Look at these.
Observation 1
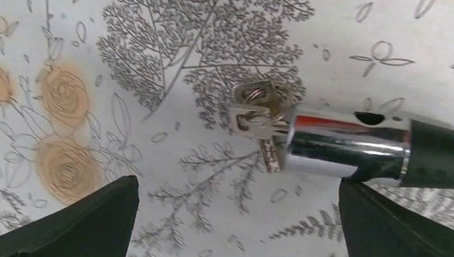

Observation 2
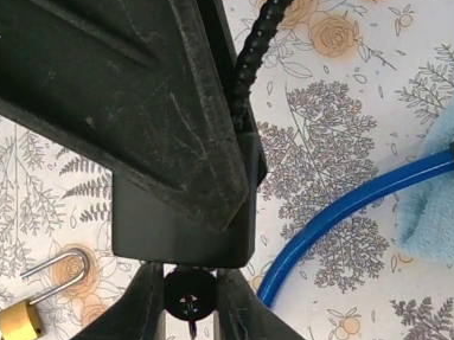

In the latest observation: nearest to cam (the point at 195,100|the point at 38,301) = point at 195,100
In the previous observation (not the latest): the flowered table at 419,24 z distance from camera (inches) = 5.1
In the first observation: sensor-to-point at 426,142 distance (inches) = 4.9
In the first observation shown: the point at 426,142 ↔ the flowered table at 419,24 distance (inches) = 1.6
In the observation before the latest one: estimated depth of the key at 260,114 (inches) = 6.0
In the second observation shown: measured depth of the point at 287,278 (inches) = 12.7
